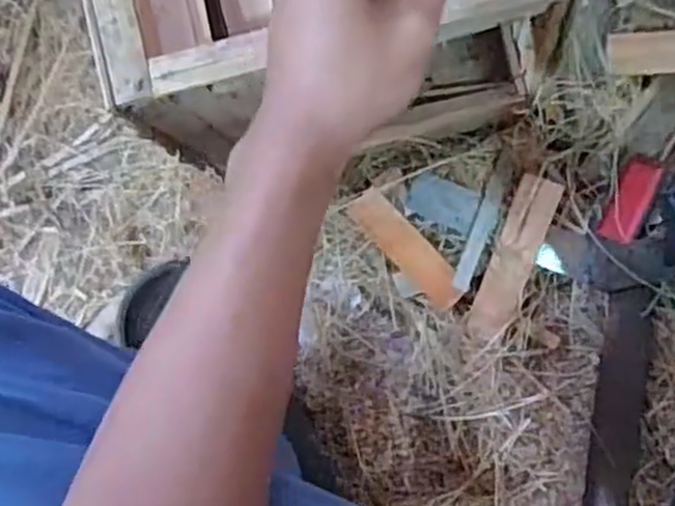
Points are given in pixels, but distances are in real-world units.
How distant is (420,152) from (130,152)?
0.287m

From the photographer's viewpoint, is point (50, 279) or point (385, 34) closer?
point (385, 34)

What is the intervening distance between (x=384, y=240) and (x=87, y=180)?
1.004ft

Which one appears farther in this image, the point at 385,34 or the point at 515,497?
the point at 515,497

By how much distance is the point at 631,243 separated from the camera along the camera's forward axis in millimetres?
655

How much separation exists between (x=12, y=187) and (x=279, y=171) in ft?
1.792

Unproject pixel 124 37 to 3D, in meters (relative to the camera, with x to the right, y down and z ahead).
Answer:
(-0.125, -0.126, 0.472)

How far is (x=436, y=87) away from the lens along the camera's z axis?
2.239 ft

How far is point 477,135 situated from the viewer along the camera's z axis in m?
0.687

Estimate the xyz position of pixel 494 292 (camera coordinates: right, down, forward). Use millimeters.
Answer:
(140, 37, 673)

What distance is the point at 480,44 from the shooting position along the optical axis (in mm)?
684

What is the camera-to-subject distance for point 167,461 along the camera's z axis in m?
0.306

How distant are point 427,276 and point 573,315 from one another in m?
0.139

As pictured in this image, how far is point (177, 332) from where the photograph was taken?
1.045ft

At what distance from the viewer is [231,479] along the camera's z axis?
31.4 centimetres

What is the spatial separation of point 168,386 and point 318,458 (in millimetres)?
432

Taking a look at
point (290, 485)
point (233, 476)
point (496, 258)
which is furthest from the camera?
point (496, 258)

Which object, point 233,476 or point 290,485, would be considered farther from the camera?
point 290,485

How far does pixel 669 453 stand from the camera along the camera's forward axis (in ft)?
2.147

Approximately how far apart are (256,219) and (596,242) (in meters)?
0.428

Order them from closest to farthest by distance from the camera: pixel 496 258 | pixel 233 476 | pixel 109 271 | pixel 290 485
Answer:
1. pixel 233 476
2. pixel 290 485
3. pixel 496 258
4. pixel 109 271

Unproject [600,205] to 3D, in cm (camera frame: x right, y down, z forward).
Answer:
(23.4, -4.0, 67.0)

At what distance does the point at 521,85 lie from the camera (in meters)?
0.640
